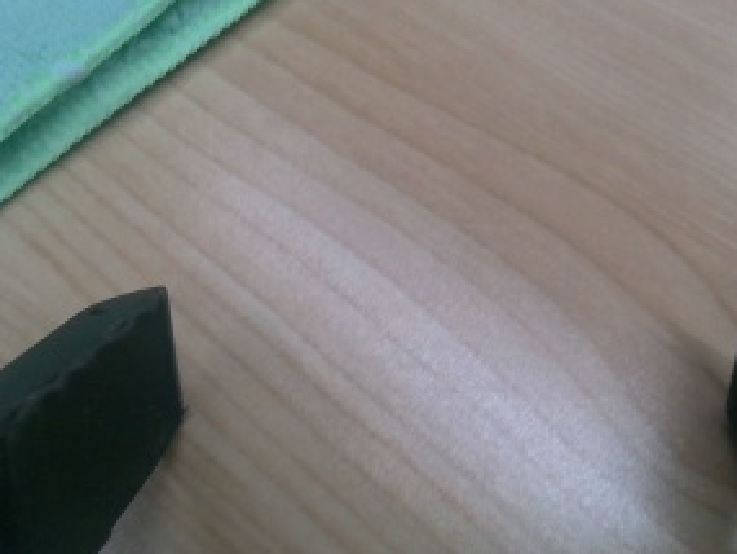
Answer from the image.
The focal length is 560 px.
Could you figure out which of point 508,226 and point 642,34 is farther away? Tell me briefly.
Point 642,34, by depth.
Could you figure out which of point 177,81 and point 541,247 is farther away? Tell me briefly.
Point 177,81, by depth.
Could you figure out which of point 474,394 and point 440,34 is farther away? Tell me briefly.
Point 440,34, by depth.
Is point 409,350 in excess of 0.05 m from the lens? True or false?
true
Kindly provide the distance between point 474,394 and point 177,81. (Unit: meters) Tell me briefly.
Roughly 0.097 m.
